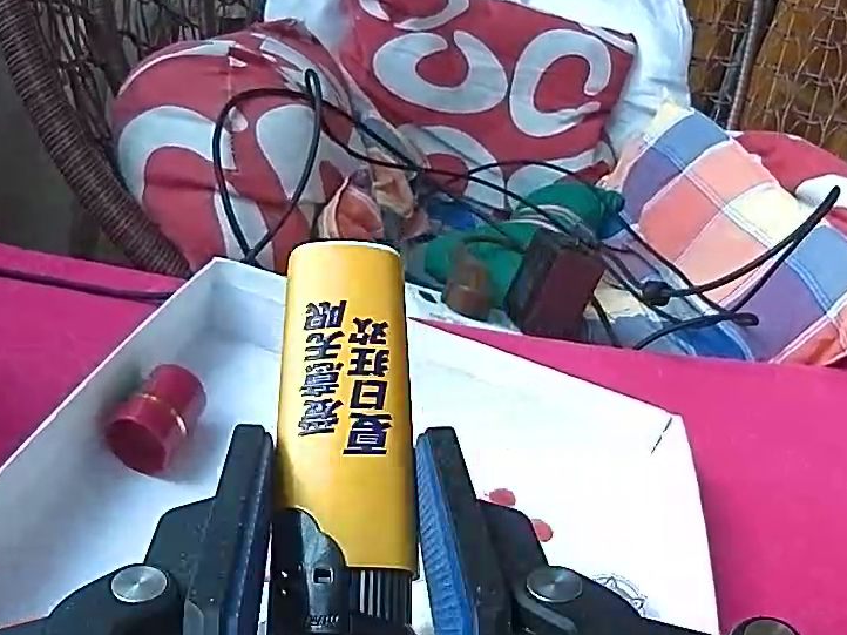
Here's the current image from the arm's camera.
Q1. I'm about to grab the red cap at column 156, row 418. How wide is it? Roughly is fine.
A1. about 3 cm

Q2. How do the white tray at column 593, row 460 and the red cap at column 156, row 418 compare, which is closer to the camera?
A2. the red cap

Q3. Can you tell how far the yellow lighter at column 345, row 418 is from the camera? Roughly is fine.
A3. about 12 cm

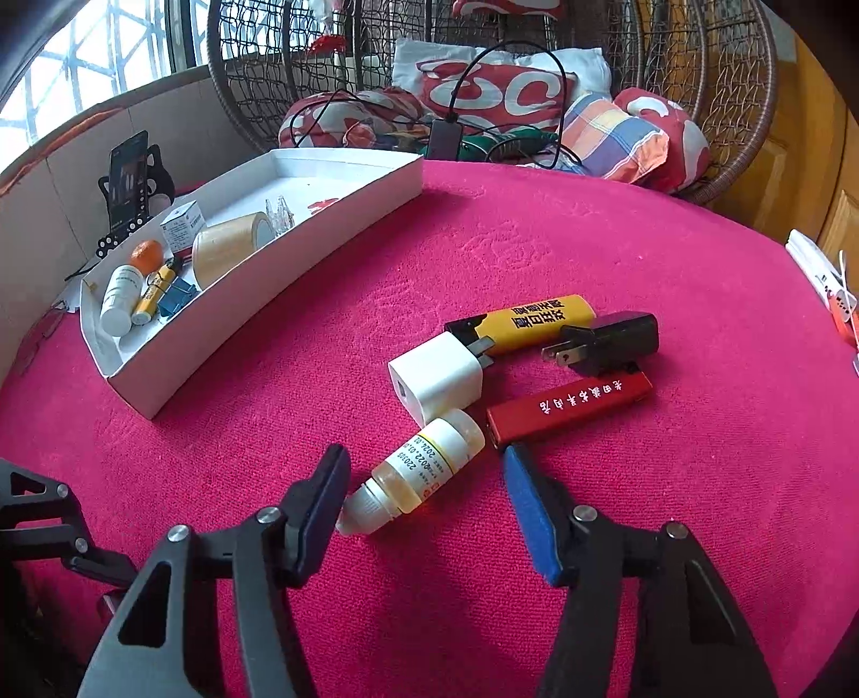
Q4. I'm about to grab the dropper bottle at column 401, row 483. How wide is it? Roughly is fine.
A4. about 2 cm

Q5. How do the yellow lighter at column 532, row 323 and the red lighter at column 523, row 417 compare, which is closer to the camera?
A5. the red lighter

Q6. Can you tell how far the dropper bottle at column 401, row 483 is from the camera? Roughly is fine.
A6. about 10 cm

